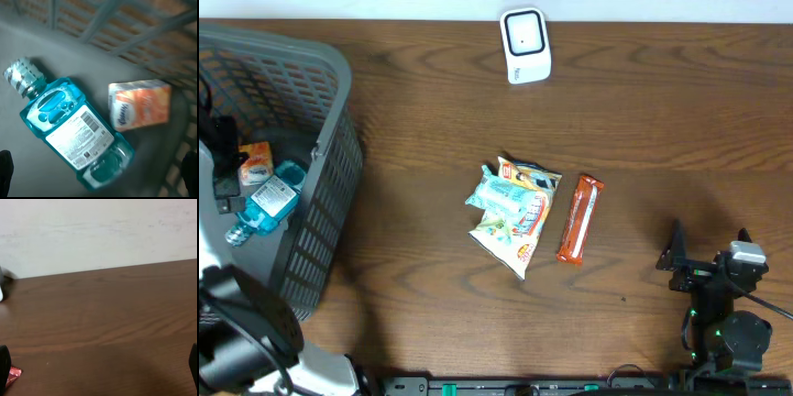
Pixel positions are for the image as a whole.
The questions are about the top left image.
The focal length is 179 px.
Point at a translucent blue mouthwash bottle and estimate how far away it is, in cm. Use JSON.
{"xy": [69, 132], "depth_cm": 19.7}
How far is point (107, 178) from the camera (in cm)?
20.8
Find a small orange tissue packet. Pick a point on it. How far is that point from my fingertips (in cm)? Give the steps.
Where the fingertips would meet: at (94, 161), depth ≈ 9.5 cm
Small orange tissue packet: at (141, 104), depth ≈ 21.7 cm
Forward = object depth − fingertip depth = 21.7 − 9.5 = 12.2 cm
Right of the fingertips ≈ 5.6 cm
Down from the fingertips ≈ -2.7 cm
Total distance = √(forward² + right² + down²) = √(12.2² + 5.6² + (-2.7)²) = 13.7 cm
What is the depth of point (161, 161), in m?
0.260
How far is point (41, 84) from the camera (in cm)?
19.5
